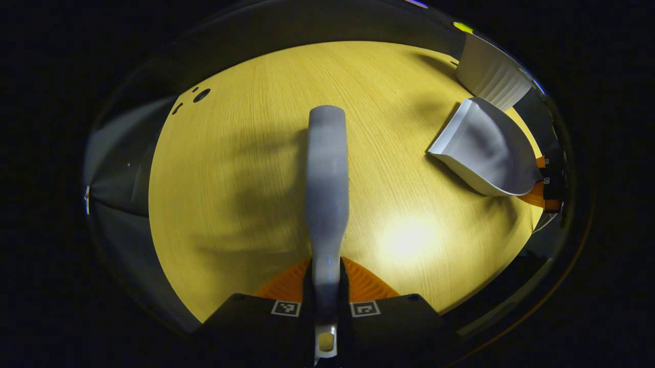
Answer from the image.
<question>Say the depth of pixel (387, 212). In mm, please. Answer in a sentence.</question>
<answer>The range from the camera to pixel (387, 212) is 157 millimetres.</answer>
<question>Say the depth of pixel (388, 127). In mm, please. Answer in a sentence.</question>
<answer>The range from the camera to pixel (388, 127) is 177 millimetres.</answer>
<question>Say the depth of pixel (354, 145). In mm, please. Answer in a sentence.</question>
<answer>The range from the camera to pixel (354, 145) is 172 millimetres.</answer>
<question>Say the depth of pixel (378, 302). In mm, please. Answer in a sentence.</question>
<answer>The range from the camera to pixel (378, 302) is 63 millimetres.</answer>
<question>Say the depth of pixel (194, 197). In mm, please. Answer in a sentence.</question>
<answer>The range from the camera to pixel (194, 197) is 158 millimetres.</answer>
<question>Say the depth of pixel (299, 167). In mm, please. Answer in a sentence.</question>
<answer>The range from the camera to pixel (299, 167) is 166 millimetres.</answer>
